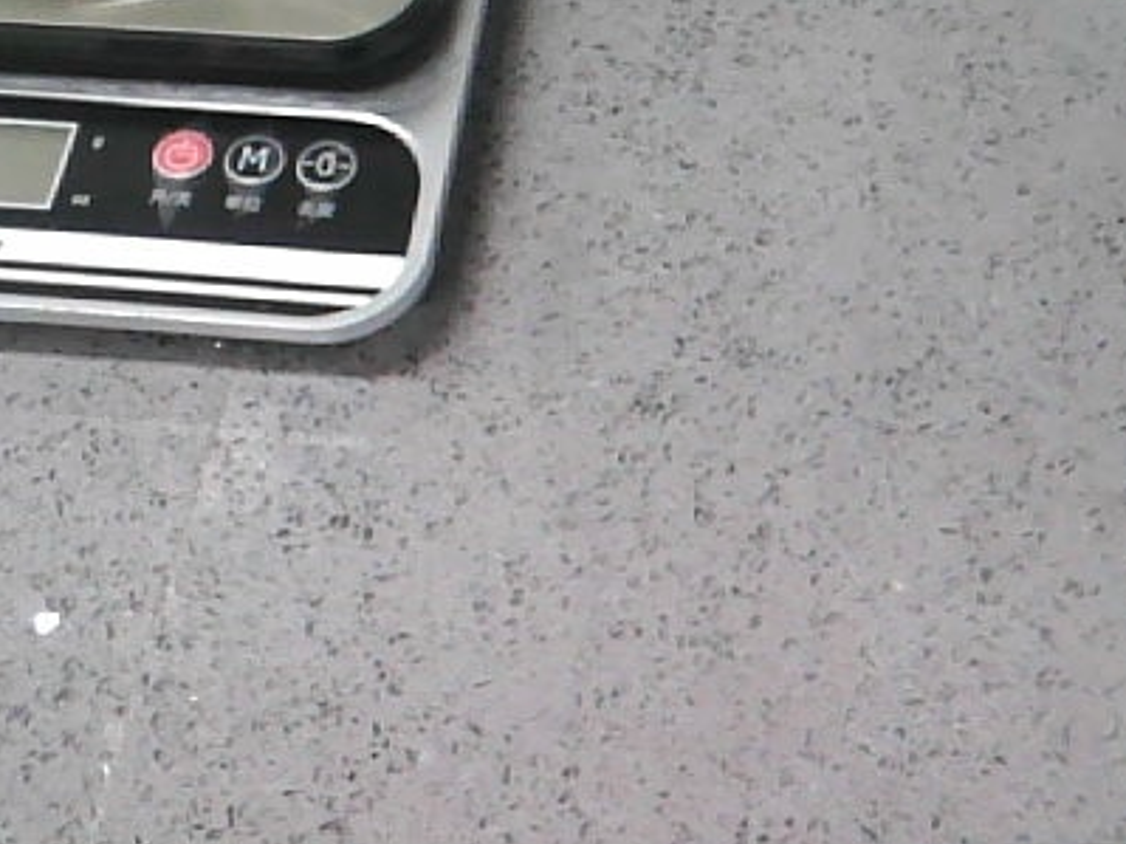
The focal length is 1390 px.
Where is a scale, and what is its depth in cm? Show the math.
Position in the image: (215, 159)
Edges: (111, 1), (111, 326)
Span in the image = 326 − 1 = 325 px
True span ≈ 6.7 cm
Depth = focal length × true span ÷ span in the image = 1390 × 6.7 ÷ 325 = 28.7 cm
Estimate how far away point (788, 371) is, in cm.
27.9
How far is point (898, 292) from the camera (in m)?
0.29
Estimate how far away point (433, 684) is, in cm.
25.3
